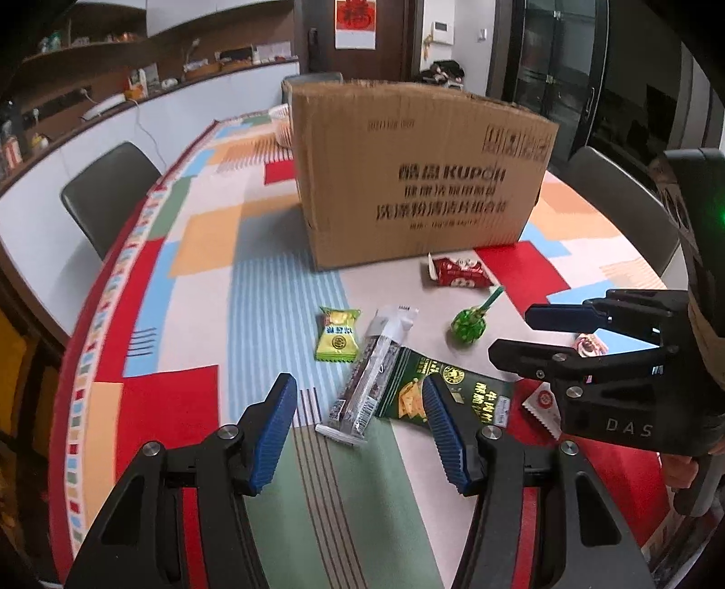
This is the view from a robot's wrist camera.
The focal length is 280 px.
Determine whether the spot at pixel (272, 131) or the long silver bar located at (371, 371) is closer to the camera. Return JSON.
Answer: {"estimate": "long silver bar located at (371, 371)"}
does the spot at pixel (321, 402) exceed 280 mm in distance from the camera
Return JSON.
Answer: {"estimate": false}
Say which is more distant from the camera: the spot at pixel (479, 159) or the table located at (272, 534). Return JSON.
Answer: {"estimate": "spot at pixel (479, 159)"}
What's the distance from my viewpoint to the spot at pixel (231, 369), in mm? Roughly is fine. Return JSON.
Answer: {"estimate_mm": 179}
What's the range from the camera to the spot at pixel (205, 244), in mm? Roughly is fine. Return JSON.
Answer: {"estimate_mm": 271}
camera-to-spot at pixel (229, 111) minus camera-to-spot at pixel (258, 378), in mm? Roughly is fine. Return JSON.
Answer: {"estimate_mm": 1159}
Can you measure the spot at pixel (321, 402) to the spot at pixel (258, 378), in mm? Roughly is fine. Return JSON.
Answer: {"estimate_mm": 47}
